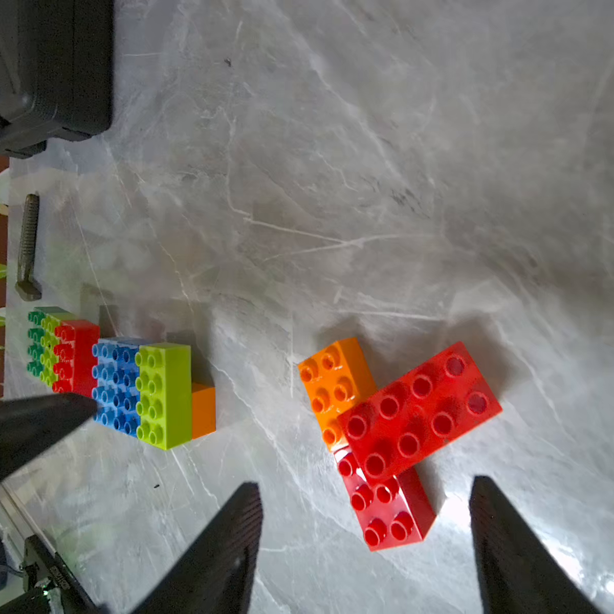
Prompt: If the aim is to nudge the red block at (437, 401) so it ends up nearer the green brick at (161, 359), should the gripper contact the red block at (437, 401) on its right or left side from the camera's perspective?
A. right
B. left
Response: A

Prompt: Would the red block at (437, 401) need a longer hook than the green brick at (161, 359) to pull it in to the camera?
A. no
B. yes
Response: A

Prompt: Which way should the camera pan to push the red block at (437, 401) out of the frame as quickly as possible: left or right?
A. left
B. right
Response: A

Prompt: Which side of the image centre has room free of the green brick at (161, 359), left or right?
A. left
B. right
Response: B

